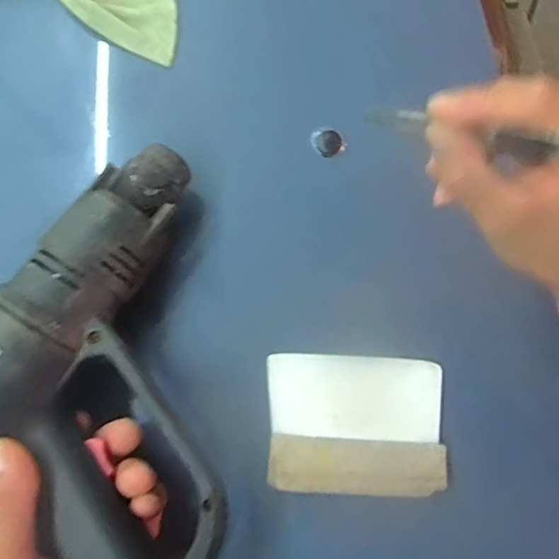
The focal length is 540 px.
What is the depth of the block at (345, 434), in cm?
31.0
